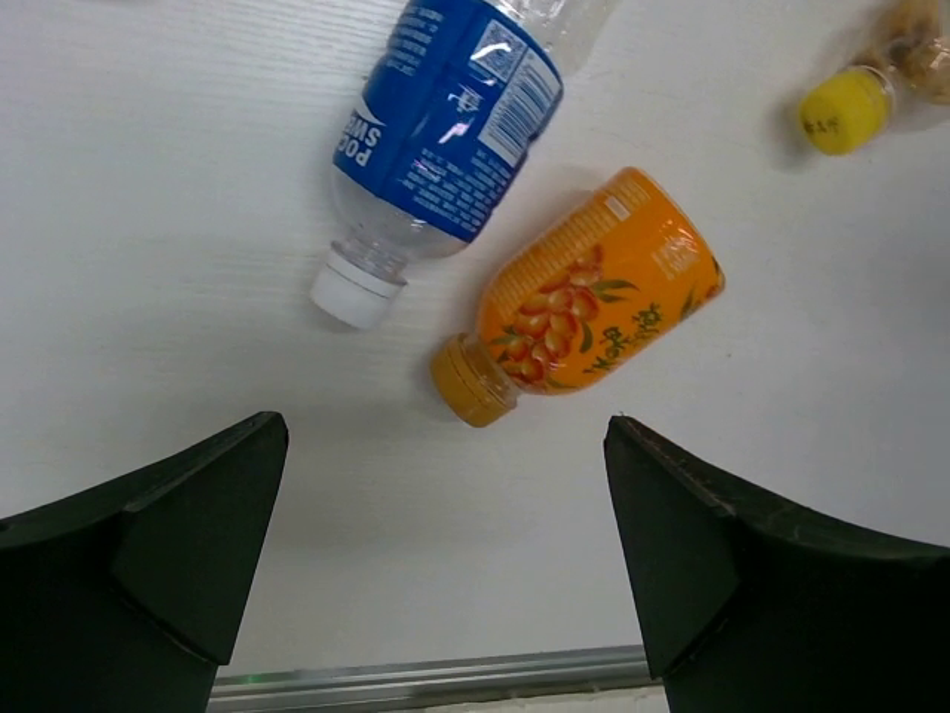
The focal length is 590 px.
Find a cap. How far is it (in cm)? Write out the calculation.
Pixel: (846, 112)
Edge pixels: (829, 79), (866, 141)
Apparent size = √((866 - 829)² + (141 - 79)²) = 72 px
Physical size ≈ 3.1 cm
Depth = focal length · physical size / apparent size = 590 · 3.1 / 72 = 25.4 cm
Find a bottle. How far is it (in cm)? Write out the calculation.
Pixel: (625, 268)
Edge pixels: (453, 408), (687, 218)
Apparent size = √((687 - 453)² + (408 - 218)²) = 301 px
Physical size ≈ 11.5 cm
Depth = focal length · physical size / apparent size = 590 · 11.5 / 301 = 22.5 cm
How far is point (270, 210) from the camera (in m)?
0.238
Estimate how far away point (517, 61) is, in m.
0.183
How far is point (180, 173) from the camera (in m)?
0.227
